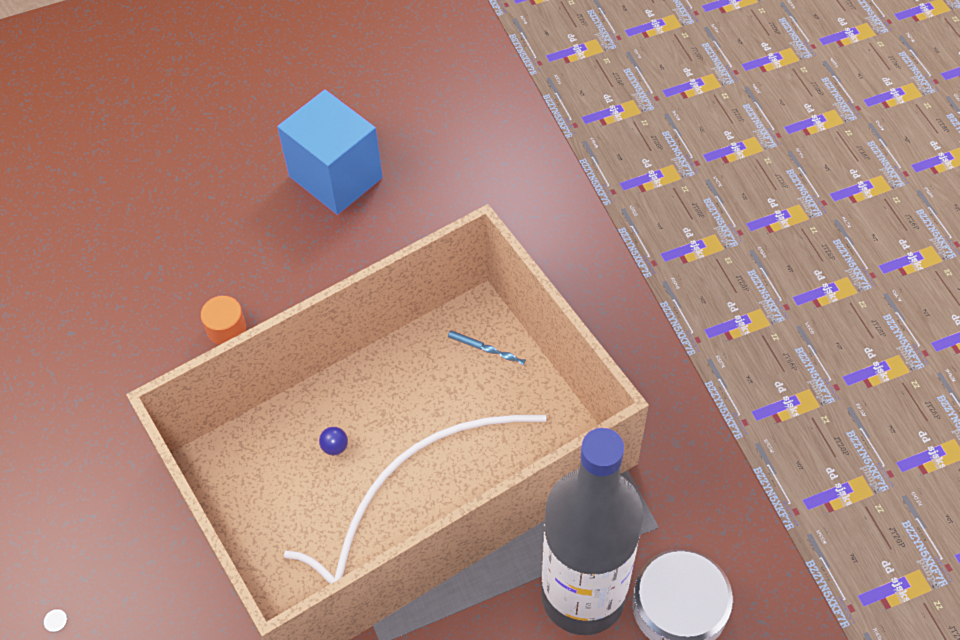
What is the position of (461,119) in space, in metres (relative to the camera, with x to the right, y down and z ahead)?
(-0.021, -0.225, 1.478)

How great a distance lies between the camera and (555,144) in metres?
1.46

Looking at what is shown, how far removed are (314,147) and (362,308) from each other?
196mm

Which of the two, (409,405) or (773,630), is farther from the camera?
(409,405)

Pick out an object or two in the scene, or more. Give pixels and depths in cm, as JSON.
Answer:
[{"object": "ball", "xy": [333, 441], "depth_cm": 123.9}]

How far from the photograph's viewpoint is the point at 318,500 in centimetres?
123.6

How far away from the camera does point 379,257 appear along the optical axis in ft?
4.54

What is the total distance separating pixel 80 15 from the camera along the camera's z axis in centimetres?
157.4

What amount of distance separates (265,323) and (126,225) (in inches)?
11.68

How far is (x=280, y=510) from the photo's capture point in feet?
4.04

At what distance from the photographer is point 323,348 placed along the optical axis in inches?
50.37

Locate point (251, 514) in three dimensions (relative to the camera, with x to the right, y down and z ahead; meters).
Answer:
(-0.213, 0.181, 1.230)

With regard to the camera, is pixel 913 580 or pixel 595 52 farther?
pixel 595 52

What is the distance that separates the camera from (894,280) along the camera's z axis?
2130mm

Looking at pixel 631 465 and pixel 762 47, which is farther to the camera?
pixel 762 47

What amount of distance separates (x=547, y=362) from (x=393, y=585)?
294 millimetres

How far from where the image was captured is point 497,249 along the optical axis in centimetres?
128.2
